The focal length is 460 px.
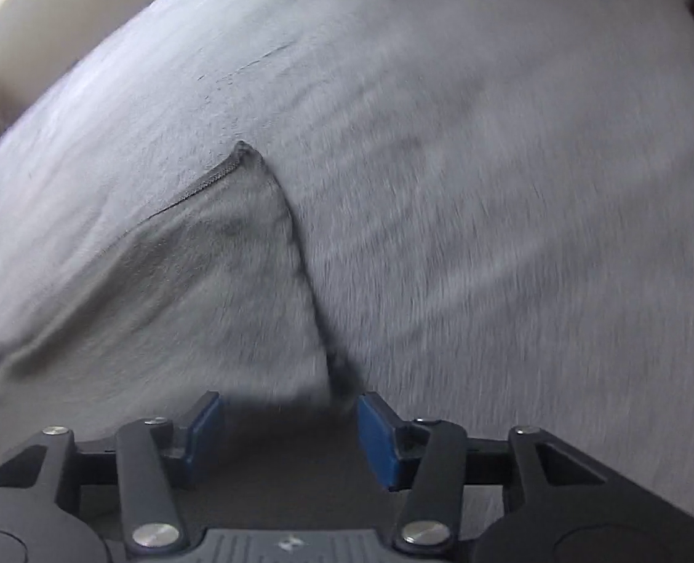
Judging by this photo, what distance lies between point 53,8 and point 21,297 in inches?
88.61

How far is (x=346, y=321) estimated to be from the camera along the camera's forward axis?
0.212 meters

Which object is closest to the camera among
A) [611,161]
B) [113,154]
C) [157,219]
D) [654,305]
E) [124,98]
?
[654,305]

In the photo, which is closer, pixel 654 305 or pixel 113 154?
pixel 654 305

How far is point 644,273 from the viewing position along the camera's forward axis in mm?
158

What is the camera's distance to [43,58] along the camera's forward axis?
1.848m

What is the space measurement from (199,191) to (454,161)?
0.194 metres

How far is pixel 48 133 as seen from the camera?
78.0 centimetres

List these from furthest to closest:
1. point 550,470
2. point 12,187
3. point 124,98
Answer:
point 12,187, point 124,98, point 550,470

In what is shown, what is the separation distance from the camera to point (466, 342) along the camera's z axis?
18.0 cm

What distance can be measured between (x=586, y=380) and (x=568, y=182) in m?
0.096

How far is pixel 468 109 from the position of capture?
25.3cm

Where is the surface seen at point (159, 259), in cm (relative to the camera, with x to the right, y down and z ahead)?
(-13.1, -1.6, 30.0)

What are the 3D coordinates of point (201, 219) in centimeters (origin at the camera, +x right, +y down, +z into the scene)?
(-10.0, -4.3, 30.4)

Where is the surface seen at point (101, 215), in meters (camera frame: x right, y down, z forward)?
(-0.242, -0.067, 0.404)

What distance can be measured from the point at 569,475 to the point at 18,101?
2.837 meters

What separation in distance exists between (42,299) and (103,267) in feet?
0.370

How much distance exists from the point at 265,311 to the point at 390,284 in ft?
0.220

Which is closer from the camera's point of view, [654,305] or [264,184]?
[654,305]

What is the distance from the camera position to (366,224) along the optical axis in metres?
0.240

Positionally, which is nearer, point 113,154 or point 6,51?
point 113,154

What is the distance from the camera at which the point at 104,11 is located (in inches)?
72.01

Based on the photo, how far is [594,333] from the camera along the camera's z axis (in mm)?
158
